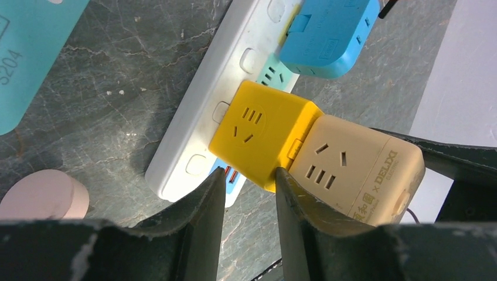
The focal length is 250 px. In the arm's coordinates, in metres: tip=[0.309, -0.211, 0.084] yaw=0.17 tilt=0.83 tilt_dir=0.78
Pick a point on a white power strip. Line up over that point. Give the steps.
White power strip: at (194, 147)
Going straight down, the gripper lands at: (217, 153)
Error right in the image ≈ -0.008 m
Error up in the image ≈ 0.002 m
Image right, in the arm's axes = (cos(yaw), sin(yaw)) = (cos(0.17), sin(0.17)) = (0.986, 0.169)
Image up, in the arm's axes = (-sin(yaw), cos(yaw)) = (-0.169, 0.986)
Move = error right × image right + error up × image up = -0.008 × (0.986, 0.169) + 0.002 × (-0.169, 0.986) = (-0.008, 0.001) m
New position = tip + move = (0.309, -0.211) + (-0.008, 0.001) = (0.301, -0.210) m
Length of the move = √((-0.008)² + 0.001²) = 0.008 m
Lined up before moving (within 0.02 m)? 0.008 < 0.02, so yes
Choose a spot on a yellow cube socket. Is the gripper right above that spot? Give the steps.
Yellow cube socket: at (258, 134)
Going straight down, the gripper lands at: (217, 153)
Error right in the image ≈ 0.017 m
Error up in the image ≈ 0.016 m
Image right, in the arm's axes = (cos(yaw), sin(yaw)) = (cos(0.17), sin(0.17)) = (0.986, 0.169)
Image up, in the arm's axes = (-sin(yaw), cos(yaw)) = (-0.169, 0.986)
Move = error right × image right + error up × image up = 0.017 × (0.986, 0.169) + 0.016 × (-0.169, 0.986) = (0.014, 0.019) m
New position = tip + move = (0.309, -0.211) + (0.014, 0.019) = (0.323, -0.192) m
Length of the move = √(0.014² + 0.019²) = 0.024 m
Lined up (within 0.02 m)? 0.024 ≥ 0.02, so no
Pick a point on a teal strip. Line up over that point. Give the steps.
Teal strip: at (23, 58)
Going straight down, the gripper lands at: (217, 153)
Error right in the image ≈ -0.081 m
Error up in the image ≈ 0.069 m
Image right, in the arm's axes = (cos(yaw), sin(yaw)) = (cos(0.17), sin(0.17)) = (0.986, 0.169)
Image up, in the arm's axes = (-sin(yaw), cos(yaw)) = (-0.169, 0.986)
Move = error right × image right + error up × image up = -0.081 × (0.986, 0.169) + 0.069 × (-0.169, 0.986) = (-0.092, 0.054) m
New position = tip + move = (0.309, -0.211) + (-0.092, 0.054) = (0.217, -0.157) m
Length of the move = √((-0.092)² + 0.054²) = 0.107 m
Lined up before moving (within 0.02 m)? 0.107 ≥ 0.02, so no
